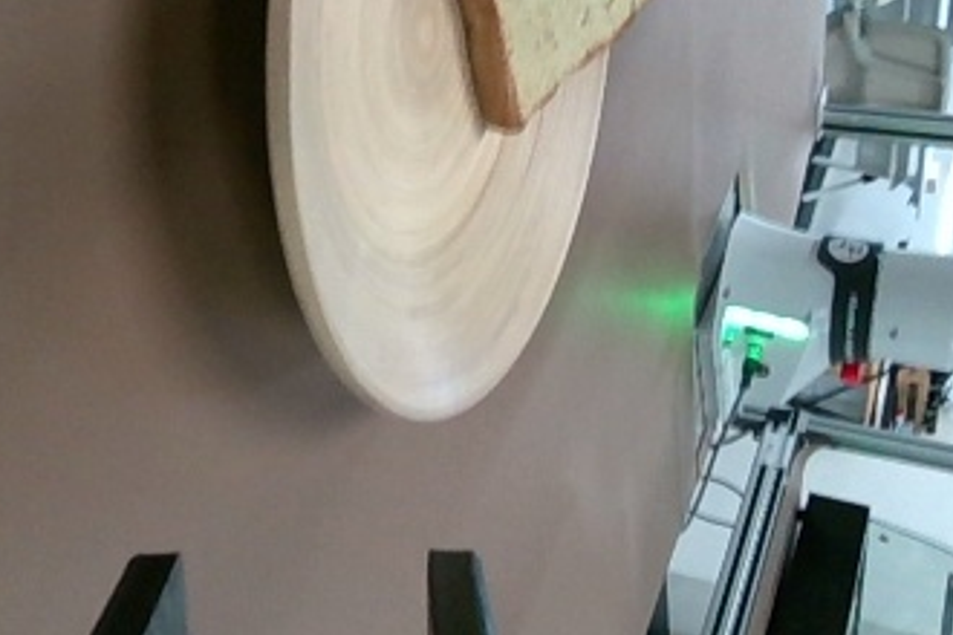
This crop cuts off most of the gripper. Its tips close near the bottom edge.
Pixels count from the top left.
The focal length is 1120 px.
### According to the camera on the gripper, do we move up or down to point at the plate at (x=414, y=62)?
Up.

### sideways move needed to align with the plate at (x=414, y=62) in cm?
2.4 cm to the right.

### What forward advance puts the fingertips level with the plate at (x=414, y=62) in cm?
27.9 cm.

